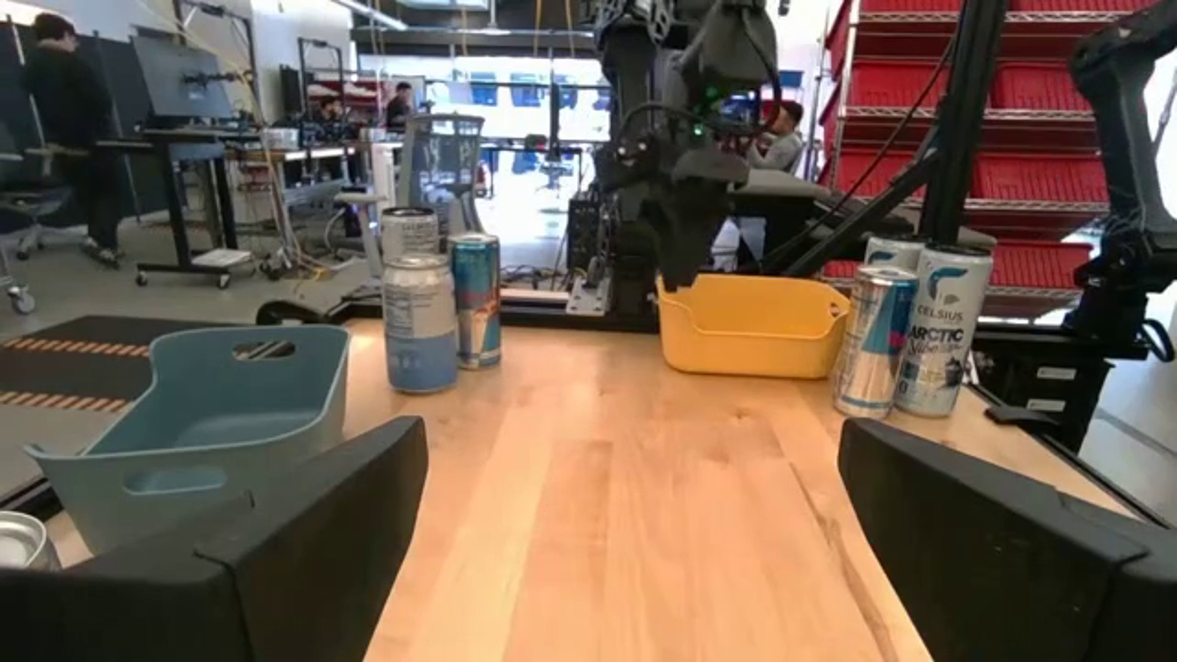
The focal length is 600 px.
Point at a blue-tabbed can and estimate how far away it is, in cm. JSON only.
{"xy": [471, 247], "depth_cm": 58.7}
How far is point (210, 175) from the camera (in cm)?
357.8
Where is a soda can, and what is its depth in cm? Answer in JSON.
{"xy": [953, 267], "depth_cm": 53.8}
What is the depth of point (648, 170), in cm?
51.4
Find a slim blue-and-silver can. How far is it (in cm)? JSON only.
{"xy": [418, 278], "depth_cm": 54.7}
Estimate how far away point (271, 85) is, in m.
3.927
